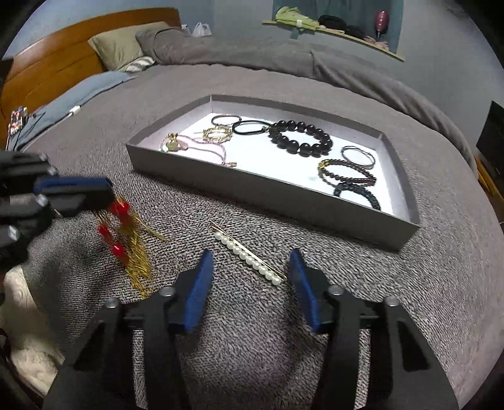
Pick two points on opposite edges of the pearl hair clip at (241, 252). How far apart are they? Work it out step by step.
Real span ~ 5.8 cm
Endpoints: (215, 232), (282, 282)
Apparent span = sqrt((282 - 215)**2 + (282 - 232)**2) = 84 px
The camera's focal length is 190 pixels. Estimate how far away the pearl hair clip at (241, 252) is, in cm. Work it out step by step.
Depth = focal length * real span / apparent span = 190 * 5.8 / 84 = 13.1 cm
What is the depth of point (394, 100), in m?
0.473
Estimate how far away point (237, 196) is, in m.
0.161
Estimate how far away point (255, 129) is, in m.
0.267
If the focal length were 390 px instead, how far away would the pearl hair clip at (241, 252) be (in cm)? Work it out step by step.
Depth = focal length * real span / apparent span = 390 * 5.8 / 84 = 26.9 cm
